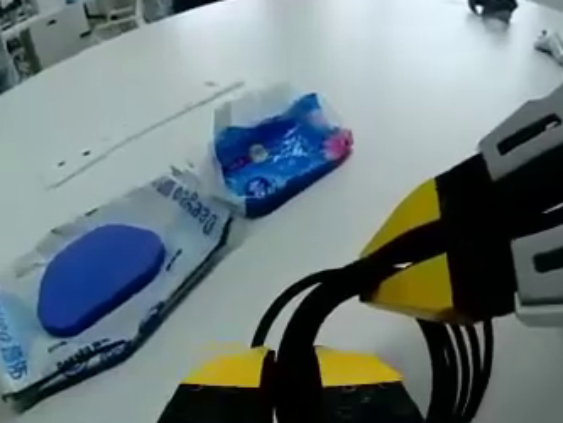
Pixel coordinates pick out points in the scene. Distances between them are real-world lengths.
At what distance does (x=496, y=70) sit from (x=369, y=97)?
266mm

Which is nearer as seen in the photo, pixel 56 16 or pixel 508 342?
pixel 508 342

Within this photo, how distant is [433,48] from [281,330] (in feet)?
1.85

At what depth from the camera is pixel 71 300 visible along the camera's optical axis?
0.704ft

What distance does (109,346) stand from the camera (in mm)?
197

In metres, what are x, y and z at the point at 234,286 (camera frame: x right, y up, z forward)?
(-0.032, -0.051, 0.235)

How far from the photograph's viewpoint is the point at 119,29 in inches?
91.98

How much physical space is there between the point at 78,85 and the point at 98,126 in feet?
0.76

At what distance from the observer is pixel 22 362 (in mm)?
177

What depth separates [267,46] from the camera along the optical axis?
58.2 cm

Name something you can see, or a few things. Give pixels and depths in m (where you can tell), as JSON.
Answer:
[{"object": "blue oval lid", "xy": [109, 281], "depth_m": 0.227}, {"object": "white table", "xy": [381, 70], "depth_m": 0.478}, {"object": "coiled black cable", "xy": [459, 371]}, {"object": "small blue packet", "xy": [281, 144], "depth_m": 0.319}]

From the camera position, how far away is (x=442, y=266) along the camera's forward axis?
11.1 centimetres

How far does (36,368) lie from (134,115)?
0.34 metres

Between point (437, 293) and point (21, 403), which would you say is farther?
point (21, 403)

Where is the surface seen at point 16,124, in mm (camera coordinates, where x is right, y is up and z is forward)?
(-468, 149, 490)

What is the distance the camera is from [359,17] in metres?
0.71

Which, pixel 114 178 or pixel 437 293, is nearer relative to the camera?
pixel 437 293

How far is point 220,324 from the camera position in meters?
0.21
